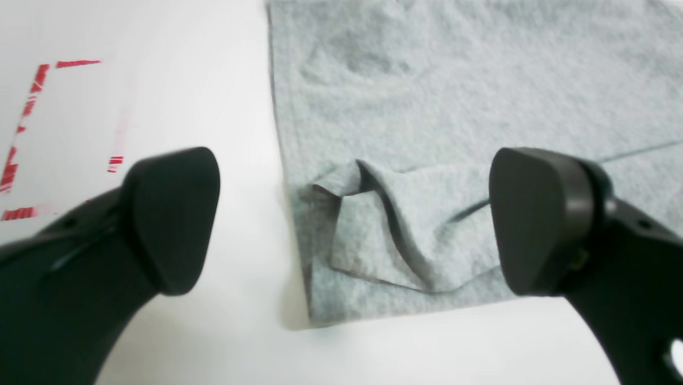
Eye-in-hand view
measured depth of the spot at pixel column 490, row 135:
27 cm
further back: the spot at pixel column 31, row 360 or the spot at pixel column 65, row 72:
the spot at pixel column 65, row 72
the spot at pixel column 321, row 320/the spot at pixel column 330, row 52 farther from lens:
the spot at pixel column 330, row 52
